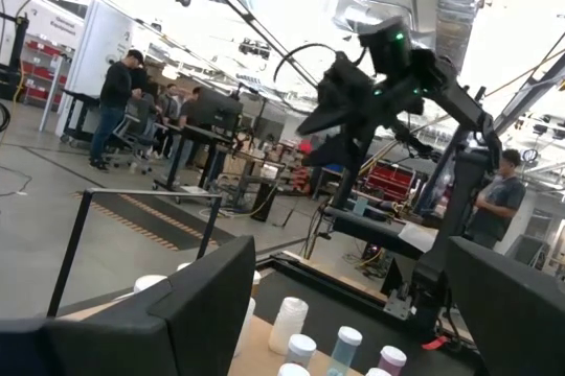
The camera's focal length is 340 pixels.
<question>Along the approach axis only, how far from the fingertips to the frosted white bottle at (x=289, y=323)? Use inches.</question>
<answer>8.5in</answer>
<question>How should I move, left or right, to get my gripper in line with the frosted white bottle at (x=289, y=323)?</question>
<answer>Left</answer>
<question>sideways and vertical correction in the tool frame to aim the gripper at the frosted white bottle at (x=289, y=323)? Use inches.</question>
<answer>Left by 1.9in, then down by 8.6in</answer>
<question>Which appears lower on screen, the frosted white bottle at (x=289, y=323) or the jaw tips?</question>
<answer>The frosted white bottle at (x=289, y=323)</answer>
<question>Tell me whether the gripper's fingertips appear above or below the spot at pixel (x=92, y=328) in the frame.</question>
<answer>Above</answer>
